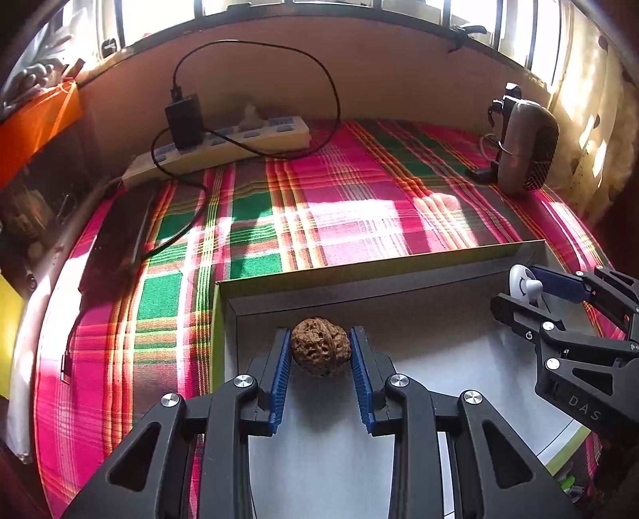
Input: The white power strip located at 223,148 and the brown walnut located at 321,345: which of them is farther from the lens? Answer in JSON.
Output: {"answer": "white power strip"}
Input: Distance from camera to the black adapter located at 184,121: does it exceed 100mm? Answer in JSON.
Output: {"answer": true}
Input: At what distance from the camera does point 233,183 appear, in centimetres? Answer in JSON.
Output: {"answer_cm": 23.6}
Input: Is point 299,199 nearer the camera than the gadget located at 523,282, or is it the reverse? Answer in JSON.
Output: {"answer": "gadget located at 523,282"}
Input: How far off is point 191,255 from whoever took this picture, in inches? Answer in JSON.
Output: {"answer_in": 6.9}
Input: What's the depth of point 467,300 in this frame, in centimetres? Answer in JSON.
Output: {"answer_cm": 14.6}
